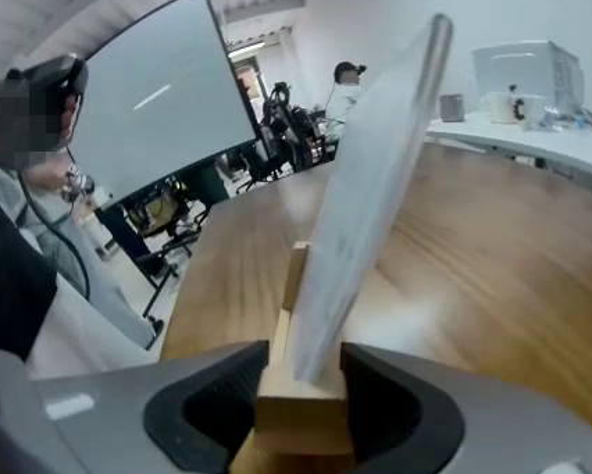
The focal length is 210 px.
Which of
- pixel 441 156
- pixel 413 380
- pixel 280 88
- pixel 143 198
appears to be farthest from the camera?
pixel 143 198

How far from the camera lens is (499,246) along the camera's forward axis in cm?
15.1

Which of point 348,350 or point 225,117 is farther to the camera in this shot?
point 225,117

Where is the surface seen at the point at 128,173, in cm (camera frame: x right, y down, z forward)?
(-105.3, -40.7, 110.4)

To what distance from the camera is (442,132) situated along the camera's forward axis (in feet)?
1.611

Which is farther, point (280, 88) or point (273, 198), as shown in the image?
point (280, 88)

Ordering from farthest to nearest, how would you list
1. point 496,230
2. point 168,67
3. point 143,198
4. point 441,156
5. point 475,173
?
point 143,198 → point 168,67 → point 441,156 → point 475,173 → point 496,230

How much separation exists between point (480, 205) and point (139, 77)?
4.989ft

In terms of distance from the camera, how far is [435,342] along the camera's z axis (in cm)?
11.2

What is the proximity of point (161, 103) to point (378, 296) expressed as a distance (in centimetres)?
136.5

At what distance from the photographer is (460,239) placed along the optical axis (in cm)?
17.8

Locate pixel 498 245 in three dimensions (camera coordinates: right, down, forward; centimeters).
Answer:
(19.4, 0.7, 15.3)

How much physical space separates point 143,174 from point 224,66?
0.783 meters

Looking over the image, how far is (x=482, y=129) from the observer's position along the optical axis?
42.2cm

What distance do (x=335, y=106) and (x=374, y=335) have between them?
194.8cm

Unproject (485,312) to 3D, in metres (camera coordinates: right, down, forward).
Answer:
(0.134, 0.052, 0.112)

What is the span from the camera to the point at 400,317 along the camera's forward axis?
137mm

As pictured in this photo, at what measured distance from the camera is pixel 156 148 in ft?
3.453

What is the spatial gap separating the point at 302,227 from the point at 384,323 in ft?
0.605

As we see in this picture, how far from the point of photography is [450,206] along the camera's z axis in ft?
0.755

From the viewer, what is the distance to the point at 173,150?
3.505ft

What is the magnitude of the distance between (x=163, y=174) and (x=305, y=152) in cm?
103.5

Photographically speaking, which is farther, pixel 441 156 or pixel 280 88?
pixel 280 88
